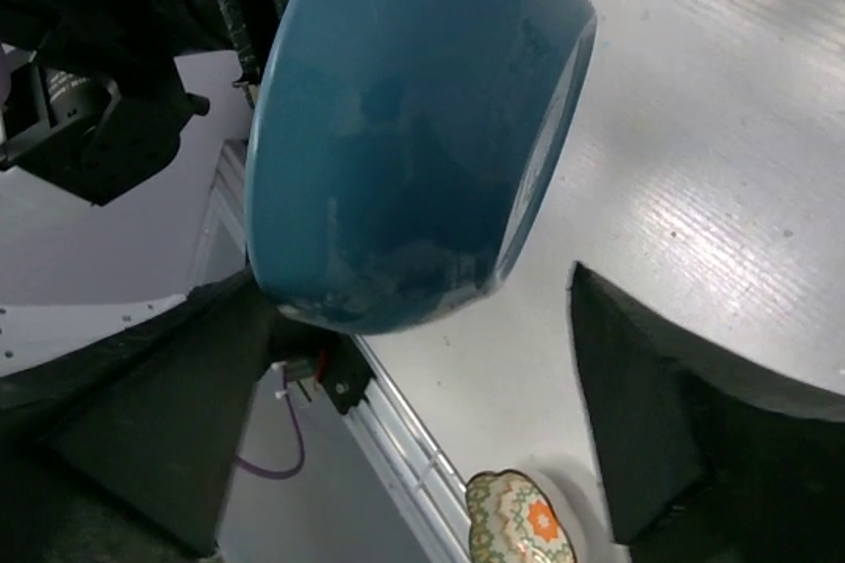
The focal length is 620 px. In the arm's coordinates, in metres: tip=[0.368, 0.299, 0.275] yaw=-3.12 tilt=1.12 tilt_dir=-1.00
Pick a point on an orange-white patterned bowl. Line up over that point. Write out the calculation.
Orange-white patterned bowl: at (526, 534)
Where the gripper would land: (792, 239)
Gap right in the image ≈ -0.178 m
Gap up in the image ≈ -0.226 m
Image right, in the arm's axes = (cos(yaw), sin(yaw)) = (cos(-3.12), sin(-3.12)) = (-1.000, -0.022)
Image up, in the arm's axes = (-sin(yaw), cos(yaw)) = (0.022, -1.000)
Move = gap right * image right + gap up * image up = -0.178 * (-1.000, -0.022) + (-0.226) * (0.022, -1.000) = (0.173, 0.230) m
New position = tip + move = (0.368, 0.299) + (0.173, 0.230) = (0.541, 0.529) m
Distance to move = sqrt(0.173^2 + 0.230^2) = 0.288 m
Already lined up (within 0.02 m)? 0.288 >= 0.02, so no
